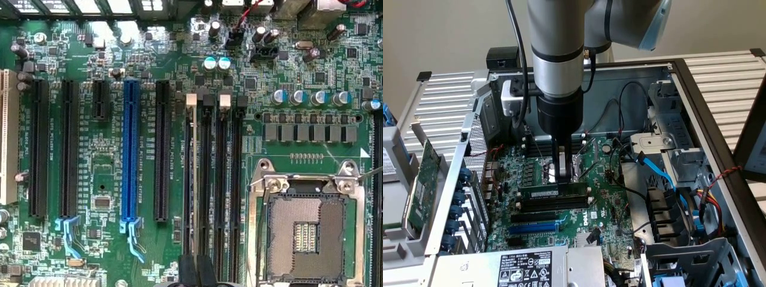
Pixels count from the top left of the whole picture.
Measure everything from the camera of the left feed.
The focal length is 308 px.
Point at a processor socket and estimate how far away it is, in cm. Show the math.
Pixel: (308, 235)
Opposite edges: (247, 232), (364, 233)
Size in pixels = sqrt((364 - 247)^2 + (233 - 232)^2) = 117 px
Physical size: about 7.8 cm
Distance from the camera = focal length * physical size / size in pixels = 308 * 7.8 / 117 = 20.5 cm
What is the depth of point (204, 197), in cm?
20.1
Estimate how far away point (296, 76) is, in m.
0.20
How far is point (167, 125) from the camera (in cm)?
19.8
